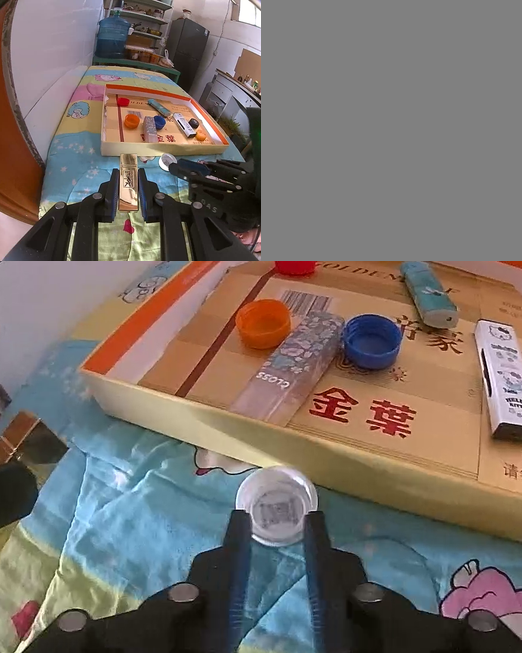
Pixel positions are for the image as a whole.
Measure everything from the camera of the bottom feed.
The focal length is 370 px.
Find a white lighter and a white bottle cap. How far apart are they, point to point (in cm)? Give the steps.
White lighter: pixel (506, 381), depth ≈ 16.0 cm
White bottle cap: pixel (276, 505), depth ≈ 13.1 cm
Difference in the image plane ≈ 12.6 cm
Depth difference = 16.0 - 13.1 = 2.9 cm
Distance = sqrt(difference in the image plane^2 + depth difference^2) = sqrt(12.6^2 + 2.9^2) = 12.9 cm
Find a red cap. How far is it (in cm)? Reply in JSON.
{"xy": [294, 261], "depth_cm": 23.8}
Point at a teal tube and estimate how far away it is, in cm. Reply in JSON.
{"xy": [428, 292], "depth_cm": 20.4}
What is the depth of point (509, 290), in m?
0.240
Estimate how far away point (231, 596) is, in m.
0.081
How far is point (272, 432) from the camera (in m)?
0.128
